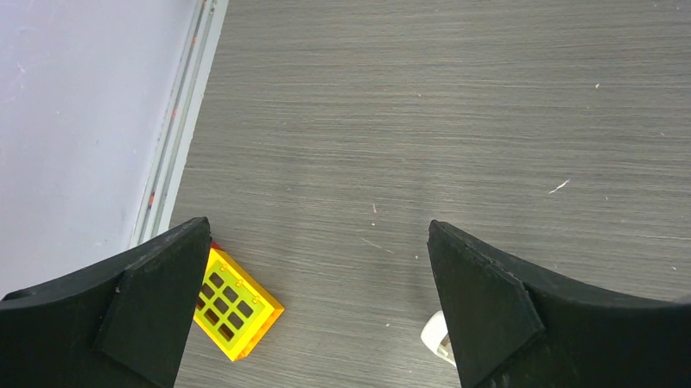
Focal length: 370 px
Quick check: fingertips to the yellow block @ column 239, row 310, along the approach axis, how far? 0.057 m.
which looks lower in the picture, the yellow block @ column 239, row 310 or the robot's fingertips The yellow block @ column 239, row 310.
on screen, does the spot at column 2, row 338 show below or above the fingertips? Below.
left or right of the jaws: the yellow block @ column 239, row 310 Left.
